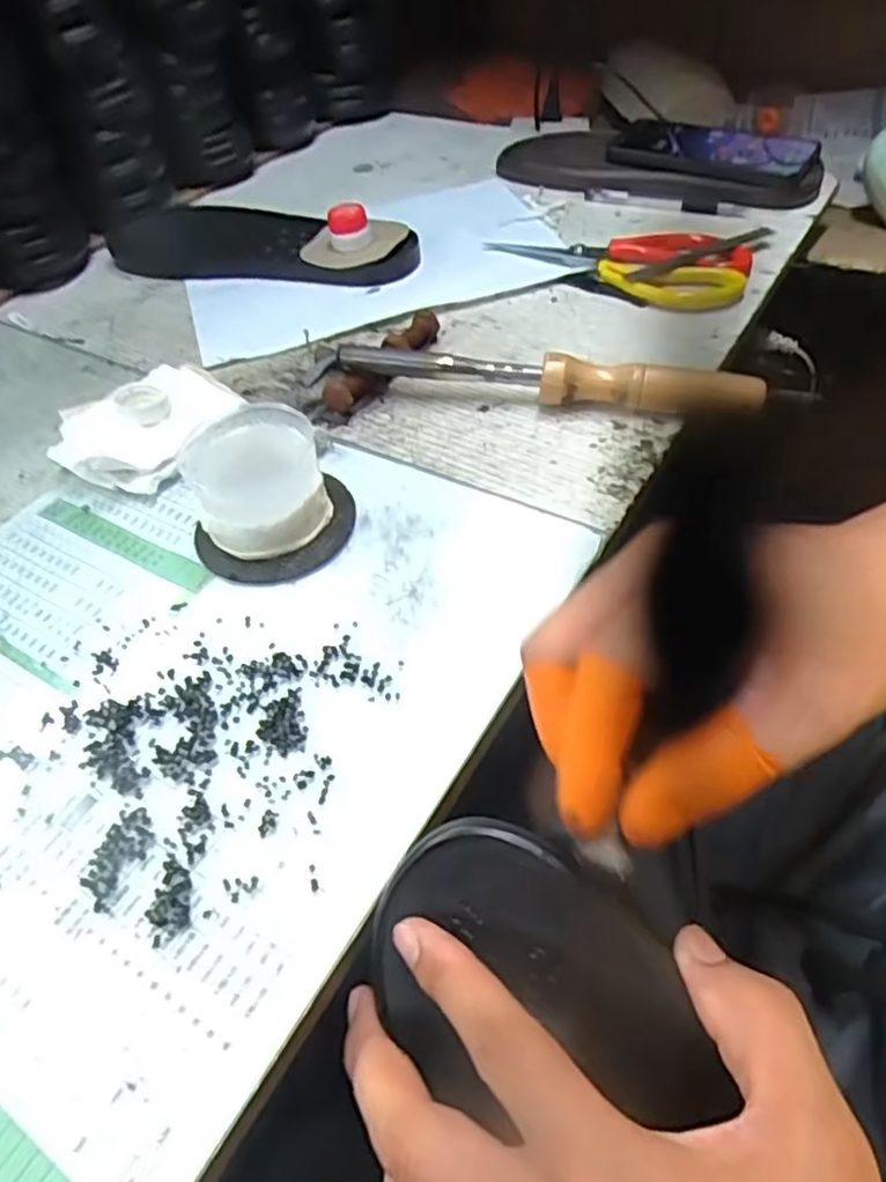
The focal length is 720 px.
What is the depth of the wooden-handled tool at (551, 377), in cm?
43.2
